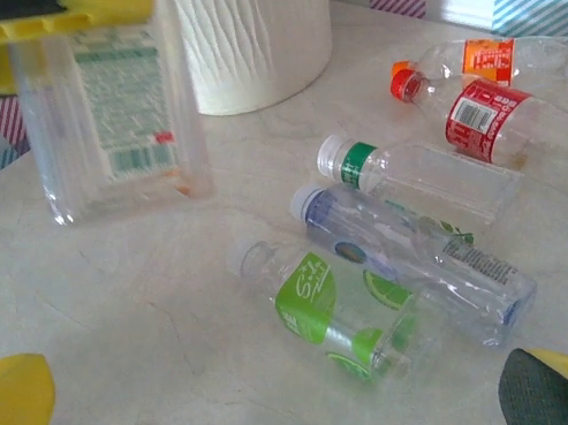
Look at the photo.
Q: If I'm looking through this camera, how far away is the point at [424, 234]? (Unit: metres) Digits only.
A: 0.314
Q: Is the point at [5, 328] out past 0.9 m from the camera? Write 1 for yes and 0 for no.
A: 0
Q: what depth is the point at [383, 61] at
(Unit: metres) Digits only.
A: 0.534
Q: Quick one: depth of the point at [446, 96]? (Unit: metres) Digits only.
A: 0.394
